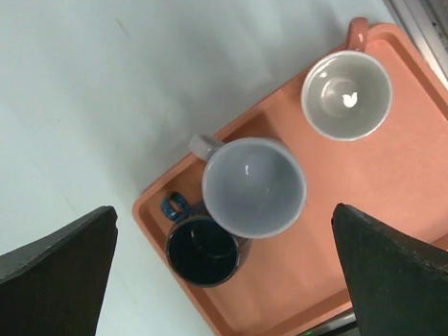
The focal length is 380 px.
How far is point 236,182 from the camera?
0.343 meters

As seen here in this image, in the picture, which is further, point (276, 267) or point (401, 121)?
point (276, 267)

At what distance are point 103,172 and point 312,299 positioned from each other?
0.289 m

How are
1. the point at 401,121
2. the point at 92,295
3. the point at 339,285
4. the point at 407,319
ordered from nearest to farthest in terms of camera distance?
1. the point at 407,319
2. the point at 92,295
3. the point at 401,121
4. the point at 339,285

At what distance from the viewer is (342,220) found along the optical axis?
13.5 centimetres

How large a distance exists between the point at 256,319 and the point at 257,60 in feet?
0.980

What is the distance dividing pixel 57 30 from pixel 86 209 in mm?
218

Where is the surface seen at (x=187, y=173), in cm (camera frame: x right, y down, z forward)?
(-4.1, 0.6, 42.7)

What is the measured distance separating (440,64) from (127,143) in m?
0.355

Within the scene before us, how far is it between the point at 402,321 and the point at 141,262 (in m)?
0.422

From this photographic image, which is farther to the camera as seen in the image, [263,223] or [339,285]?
[339,285]

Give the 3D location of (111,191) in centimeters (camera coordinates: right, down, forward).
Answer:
(-13.8, 2.9, 46.4)

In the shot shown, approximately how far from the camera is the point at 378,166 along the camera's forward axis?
38.2 cm

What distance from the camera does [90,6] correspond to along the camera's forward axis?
42.3cm

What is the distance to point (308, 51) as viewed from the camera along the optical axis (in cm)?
38.5

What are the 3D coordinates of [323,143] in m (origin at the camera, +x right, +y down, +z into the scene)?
(0.104, -0.025, 0.390)

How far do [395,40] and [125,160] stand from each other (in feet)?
1.037

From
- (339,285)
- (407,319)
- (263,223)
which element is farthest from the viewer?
(339,285)

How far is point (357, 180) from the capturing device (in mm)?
391

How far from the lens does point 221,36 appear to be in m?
0.400

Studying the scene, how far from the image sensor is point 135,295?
1.601 ft

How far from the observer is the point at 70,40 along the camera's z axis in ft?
1.430

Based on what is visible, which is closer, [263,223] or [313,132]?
[263,223]
